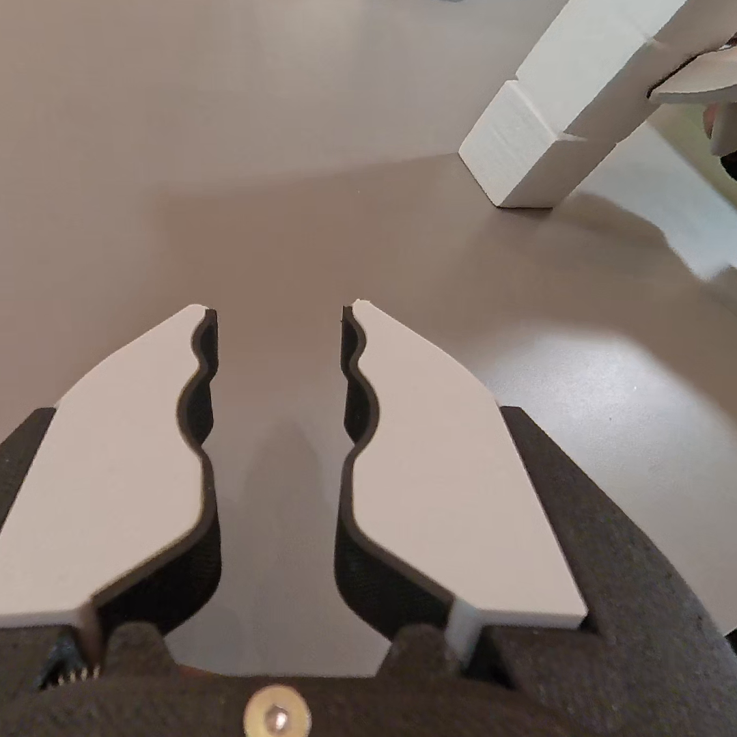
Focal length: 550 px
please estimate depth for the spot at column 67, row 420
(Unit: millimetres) about 83 millimetres
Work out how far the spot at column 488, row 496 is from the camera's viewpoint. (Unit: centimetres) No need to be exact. about 8 centimetres
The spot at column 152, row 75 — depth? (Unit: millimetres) about 263 millimetres
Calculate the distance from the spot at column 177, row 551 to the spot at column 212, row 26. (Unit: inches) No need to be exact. about 13 inches
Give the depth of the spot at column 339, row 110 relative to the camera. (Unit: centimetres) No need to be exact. about 32 centimetres
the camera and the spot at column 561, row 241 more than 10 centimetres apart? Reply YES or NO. YES
